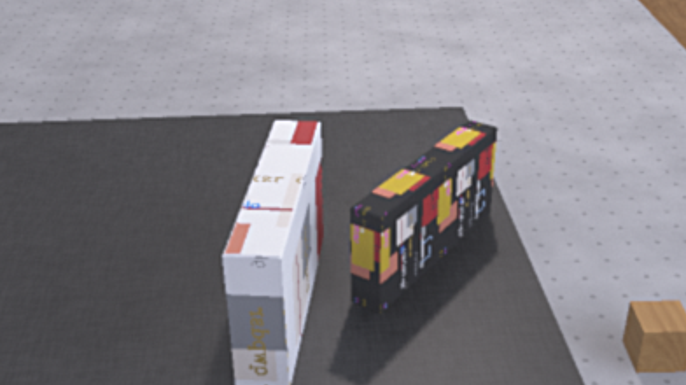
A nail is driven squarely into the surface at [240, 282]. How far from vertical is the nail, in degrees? about 90°
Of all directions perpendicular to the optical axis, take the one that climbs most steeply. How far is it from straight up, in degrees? about 29°
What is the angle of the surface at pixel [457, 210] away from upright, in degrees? about 0°
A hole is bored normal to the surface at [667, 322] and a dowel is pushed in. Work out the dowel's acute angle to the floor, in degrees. about 89°
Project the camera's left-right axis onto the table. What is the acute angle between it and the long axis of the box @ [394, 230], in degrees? about 55°
